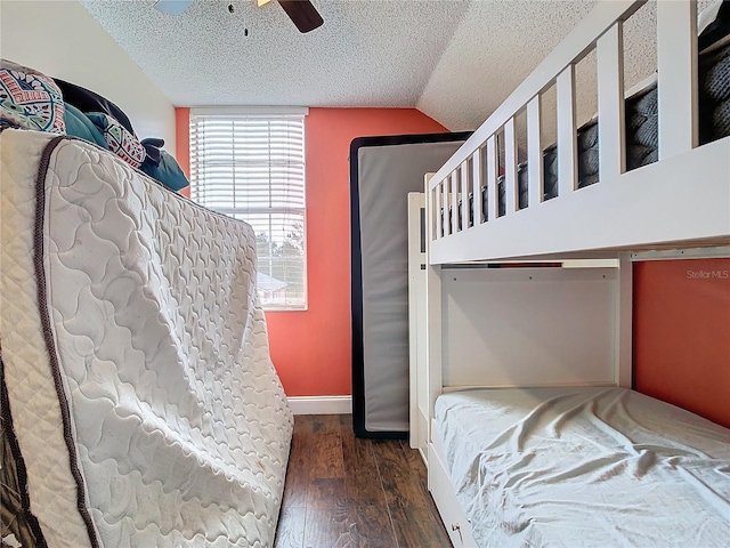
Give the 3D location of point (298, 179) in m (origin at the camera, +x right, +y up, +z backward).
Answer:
(-0.48, 0.67, -2.87)

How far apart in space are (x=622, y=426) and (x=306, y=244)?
2.11 meters

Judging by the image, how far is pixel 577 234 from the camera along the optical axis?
0.74m

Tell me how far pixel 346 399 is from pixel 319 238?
3.85 feet

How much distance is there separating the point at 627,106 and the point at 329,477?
76.9 inches

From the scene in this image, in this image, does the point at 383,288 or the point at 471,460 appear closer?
the point at 471,460

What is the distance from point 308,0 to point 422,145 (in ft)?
3.64

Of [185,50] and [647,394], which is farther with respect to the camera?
[185,50]

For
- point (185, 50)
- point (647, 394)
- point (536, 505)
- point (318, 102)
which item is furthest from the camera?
point (318, 102)

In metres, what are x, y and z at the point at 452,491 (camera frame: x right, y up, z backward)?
(0.32, -0.79, -1.47)

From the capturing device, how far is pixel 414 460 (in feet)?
7.14

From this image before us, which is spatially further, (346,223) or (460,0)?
(346,223)

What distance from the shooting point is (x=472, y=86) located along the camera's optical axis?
2.33m

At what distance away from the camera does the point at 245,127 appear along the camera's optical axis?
2.85 metres

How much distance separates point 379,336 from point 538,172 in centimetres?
168

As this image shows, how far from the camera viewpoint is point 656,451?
1139 mm

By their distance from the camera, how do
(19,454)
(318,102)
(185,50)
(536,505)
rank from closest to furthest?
(19,454) < (536,505) < (185,50) < (318,102)

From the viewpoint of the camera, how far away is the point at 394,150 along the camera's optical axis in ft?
7.91

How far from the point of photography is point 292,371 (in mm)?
2891

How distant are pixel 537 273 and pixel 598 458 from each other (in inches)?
37.1

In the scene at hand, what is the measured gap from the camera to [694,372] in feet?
5.02

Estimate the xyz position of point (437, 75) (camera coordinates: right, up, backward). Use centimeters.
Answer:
(43, 118, -240)

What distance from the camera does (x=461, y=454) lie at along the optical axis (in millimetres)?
1317
